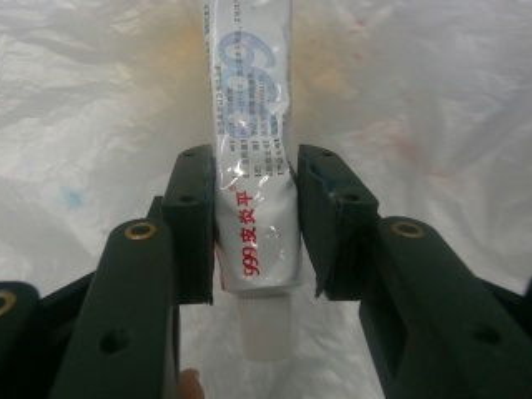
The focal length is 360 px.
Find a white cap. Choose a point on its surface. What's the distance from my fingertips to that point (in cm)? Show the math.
Where the fingertips would meet: at (252, 184), depth ≈ 10.8 cm
White cap: at (263, 311), depth ≈ 9.2 cm
Ahead = object depth − fingertip depth = 9.2 − 10.8 = -1.6 cm
Right of the fingertips ≈ 0.2 cm
Down from the fingertips ≈ 3.3 cm
Straight-line distance = √(ahead² + right² + down²) = √((-1.6)² + 0.2² + 3.3²) = 3.7 cm
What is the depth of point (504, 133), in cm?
16.6
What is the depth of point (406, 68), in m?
0.184
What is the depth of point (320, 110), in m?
0.171
